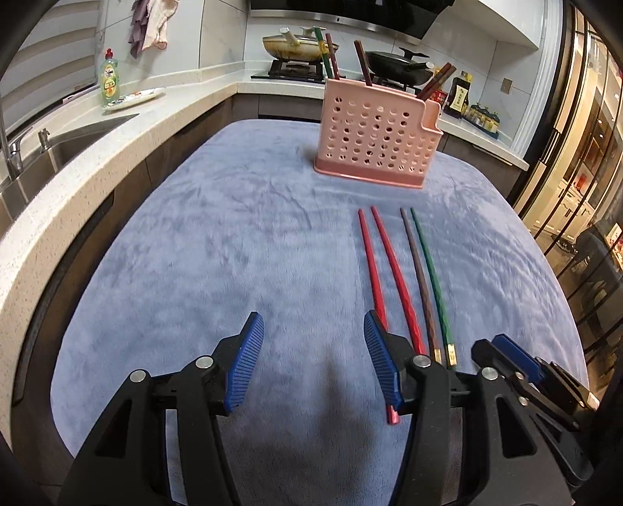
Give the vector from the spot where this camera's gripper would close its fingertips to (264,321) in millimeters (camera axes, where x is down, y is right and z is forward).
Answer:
(19, -36, 47)

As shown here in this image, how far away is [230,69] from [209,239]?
3.342 feet

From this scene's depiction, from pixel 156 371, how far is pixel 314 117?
806mm

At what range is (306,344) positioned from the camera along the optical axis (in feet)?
0.56

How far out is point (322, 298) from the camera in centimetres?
19.9

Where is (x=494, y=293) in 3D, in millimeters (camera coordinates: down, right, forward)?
(49, 216, 221)

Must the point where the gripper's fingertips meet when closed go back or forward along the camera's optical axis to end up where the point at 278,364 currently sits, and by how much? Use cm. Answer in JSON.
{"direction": "forward", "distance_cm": 2.5}

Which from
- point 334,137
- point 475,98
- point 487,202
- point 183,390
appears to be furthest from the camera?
point 475,98

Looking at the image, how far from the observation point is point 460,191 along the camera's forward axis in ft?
1.26

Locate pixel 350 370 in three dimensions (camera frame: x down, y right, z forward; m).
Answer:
(0.086, 0.028, 0.158)

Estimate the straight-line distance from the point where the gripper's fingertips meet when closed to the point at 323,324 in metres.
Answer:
0.06

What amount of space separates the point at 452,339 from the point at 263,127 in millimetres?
510

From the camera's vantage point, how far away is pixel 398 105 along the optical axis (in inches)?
10.07

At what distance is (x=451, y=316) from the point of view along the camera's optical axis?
0.647 feet

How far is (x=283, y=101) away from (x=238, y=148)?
0.43 meters

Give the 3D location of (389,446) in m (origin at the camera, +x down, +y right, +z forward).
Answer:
(0.134, 0.054, 0.119)

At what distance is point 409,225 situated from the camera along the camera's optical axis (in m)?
0.28

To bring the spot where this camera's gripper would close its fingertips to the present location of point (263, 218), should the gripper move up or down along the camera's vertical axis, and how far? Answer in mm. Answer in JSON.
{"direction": "up", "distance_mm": 72}

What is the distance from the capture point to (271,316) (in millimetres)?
181

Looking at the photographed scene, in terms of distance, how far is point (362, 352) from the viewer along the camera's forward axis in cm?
16.9

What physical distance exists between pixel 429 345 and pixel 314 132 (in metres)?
0.46

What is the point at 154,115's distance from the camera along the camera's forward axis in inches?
12.67

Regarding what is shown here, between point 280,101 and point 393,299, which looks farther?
point 280,101

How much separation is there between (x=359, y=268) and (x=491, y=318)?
0.526 ft

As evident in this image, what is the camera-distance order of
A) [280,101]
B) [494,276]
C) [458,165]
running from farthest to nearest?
[280,101]
[458,165]
[494,276]

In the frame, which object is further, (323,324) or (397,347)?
(323,324)

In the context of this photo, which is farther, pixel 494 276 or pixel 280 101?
pixel 280 101
